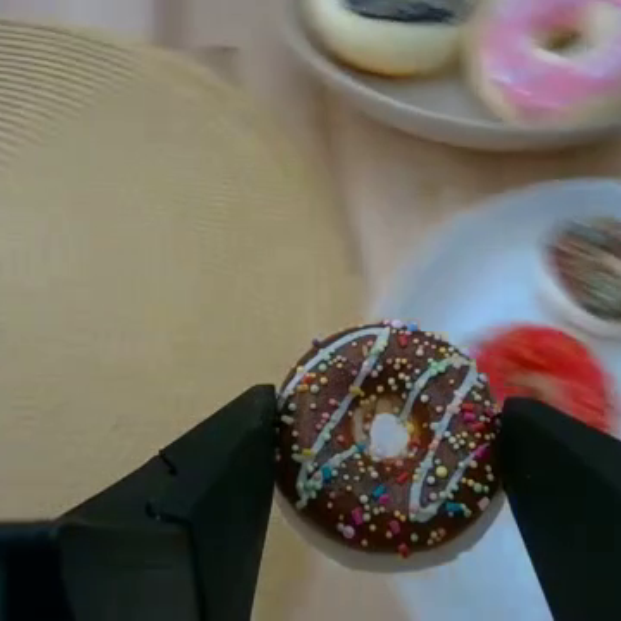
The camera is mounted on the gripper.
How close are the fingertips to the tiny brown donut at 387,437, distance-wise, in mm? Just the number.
7
